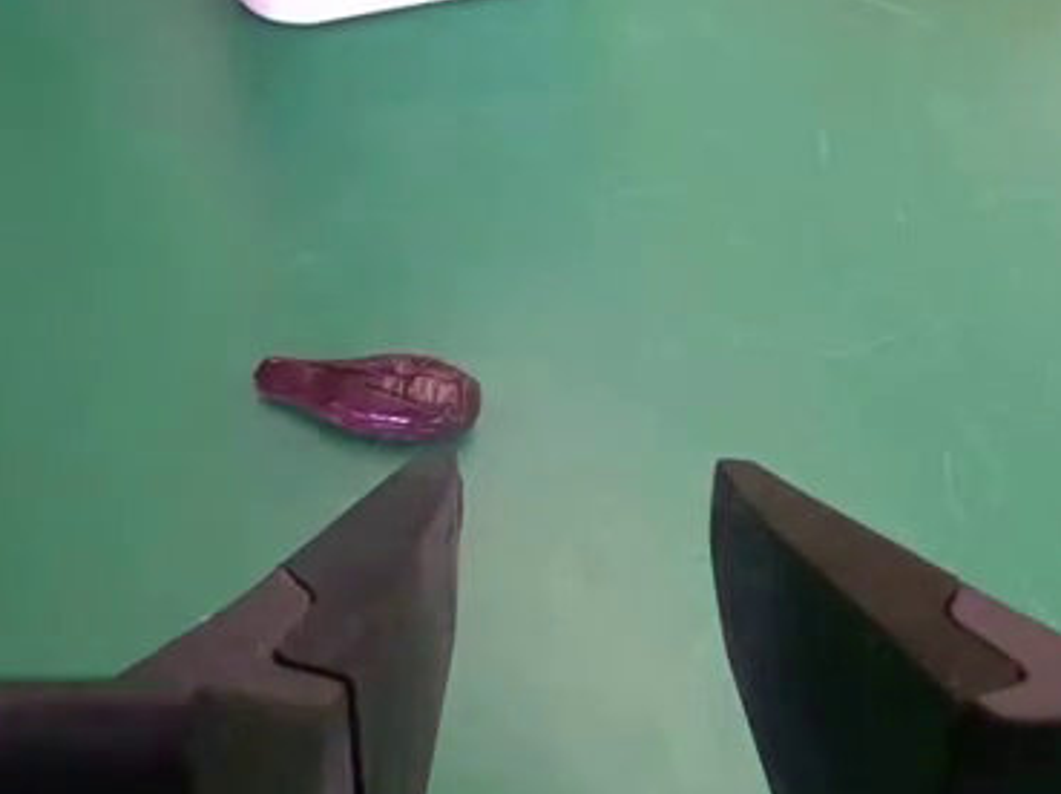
[request] Let's figure out how wide the small eggplant seen at (x=398, y=398) is.
[reply] about 2.0 cm
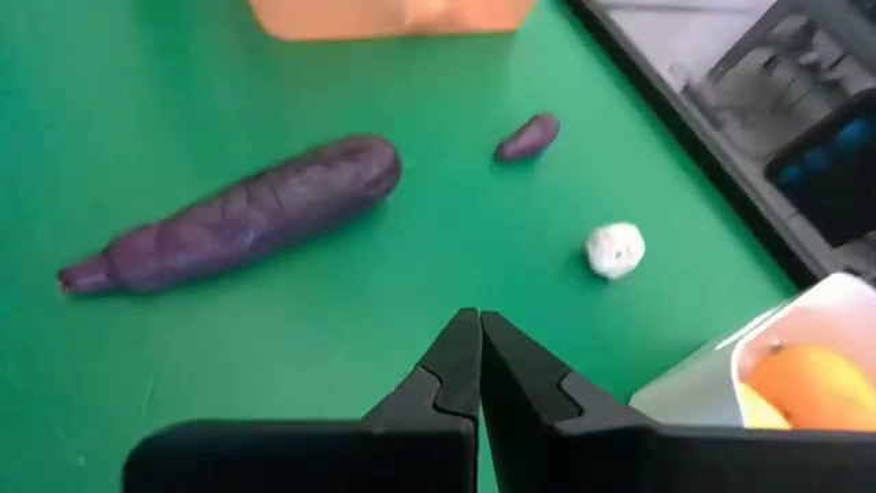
[request] Let's figure out how wide the long purple eggplant seen at (x=308, y=193) is.
[reply] about 3.4 cm
